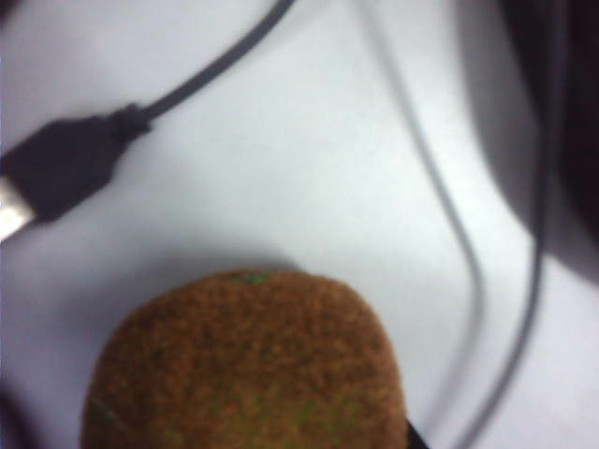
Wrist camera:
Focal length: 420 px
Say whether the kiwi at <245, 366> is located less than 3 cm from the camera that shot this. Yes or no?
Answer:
No
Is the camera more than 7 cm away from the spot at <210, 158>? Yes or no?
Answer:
Yes
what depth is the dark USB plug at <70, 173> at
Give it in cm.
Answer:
9.6 cm
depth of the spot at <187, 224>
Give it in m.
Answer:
0.106 m
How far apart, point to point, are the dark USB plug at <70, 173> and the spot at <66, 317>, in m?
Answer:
0.037 m
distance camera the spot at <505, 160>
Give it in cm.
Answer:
10.9 cm
